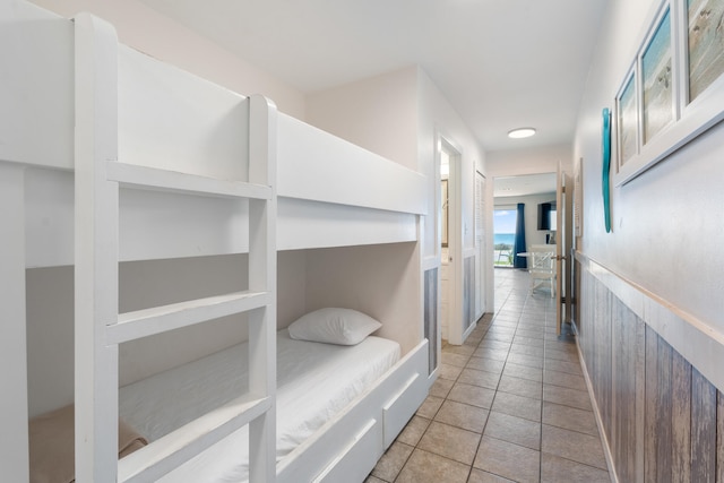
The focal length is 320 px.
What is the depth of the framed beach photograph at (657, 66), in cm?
92.4
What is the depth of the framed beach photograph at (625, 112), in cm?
127.5
